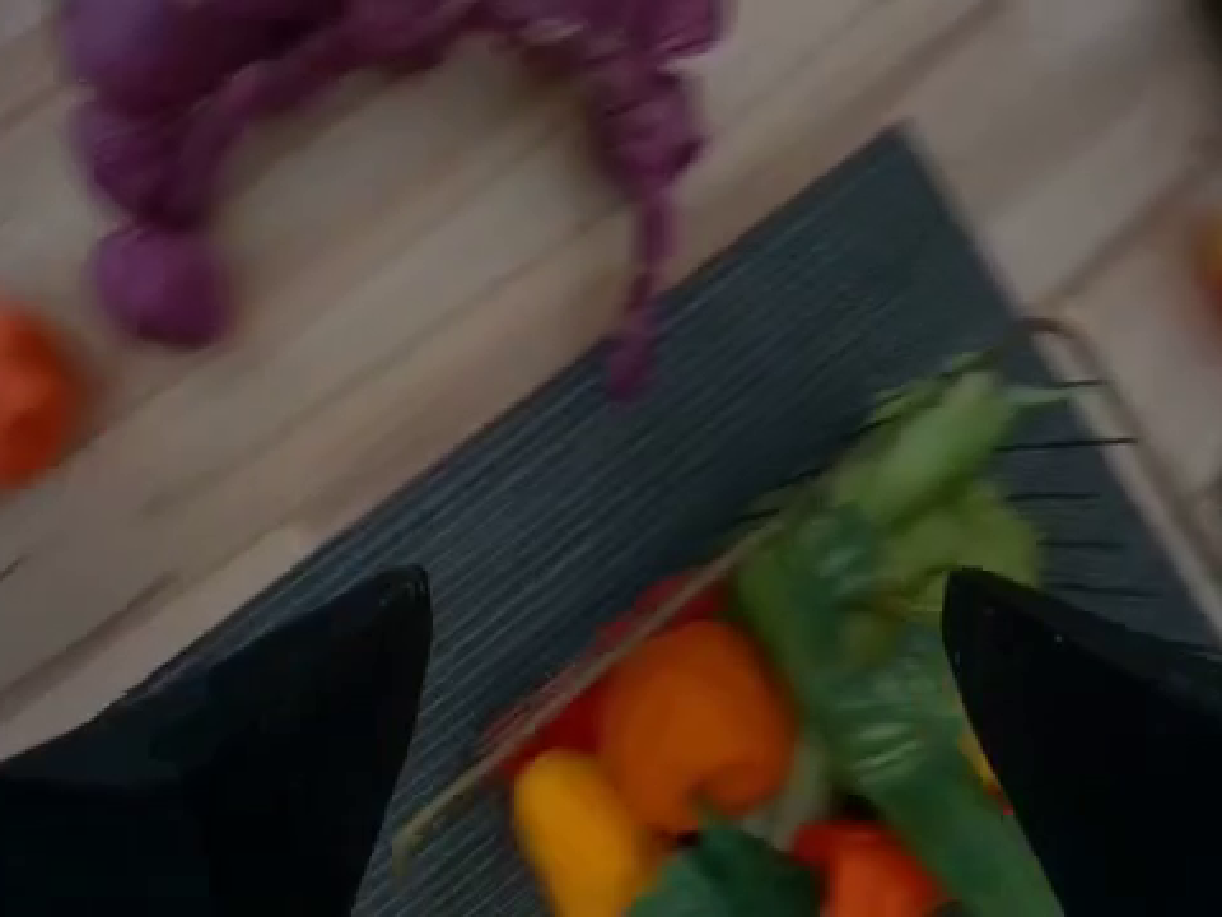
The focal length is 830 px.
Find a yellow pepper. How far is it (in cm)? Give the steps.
Position in the image: (591, 849)
Edge pixels: (536, 871), (622, 802)
Size in pixels = √((622 - 536)² + (871 - 802)²) = 110 px
Actual size ≈ 4.3 cm
Distance = focal length · actual size / size in pixels = 830 · 4.3 / 110 = 32.4 cm
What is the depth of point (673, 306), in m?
0.376
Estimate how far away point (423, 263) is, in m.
0.353
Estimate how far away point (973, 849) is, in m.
0.261
